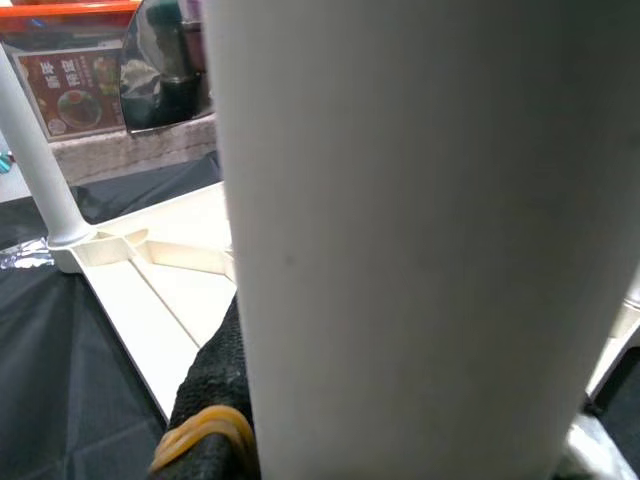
From the camera, how far is pixel column 128, row 66? Roughly is fine. -> 1.01m
Depth estimate for pixel column 125, row 286, please. Roughly is fine. -> 0.40m
Can you tell how far pixel column 497, row 447 is from the camera? Roughly is fine. -> 0.06m
Would you say pixel column 1, row 316 lies more than 1m from where the camera is? -> no
I'm trying to figure out if pixel column 180, row 270 or pixel column 176, row 307 is closer to the camera. Which? -> pixel column 176, row 307
Find out if pixel column 98, row 305 is farther than 1m from the camera -> no
